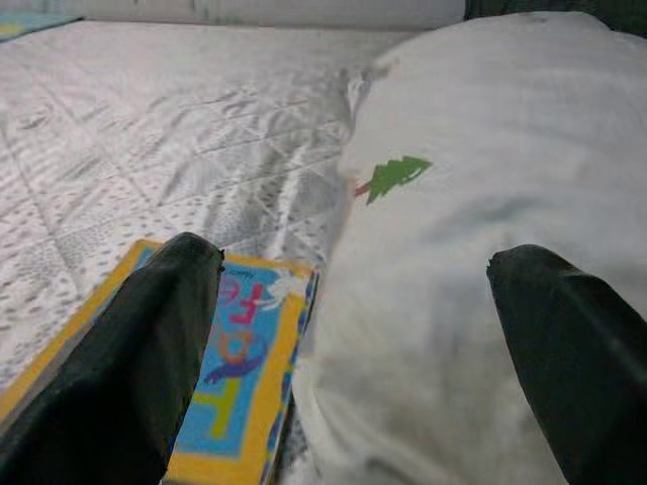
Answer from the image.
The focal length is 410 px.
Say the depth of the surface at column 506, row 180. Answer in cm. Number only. 21.3
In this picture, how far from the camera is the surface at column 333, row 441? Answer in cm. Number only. 22.2
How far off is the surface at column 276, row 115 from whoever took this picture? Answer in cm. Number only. 69.5
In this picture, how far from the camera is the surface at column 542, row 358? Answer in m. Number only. 0.082
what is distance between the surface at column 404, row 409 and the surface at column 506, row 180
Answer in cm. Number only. 12.7
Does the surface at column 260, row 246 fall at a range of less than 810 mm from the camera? Yes
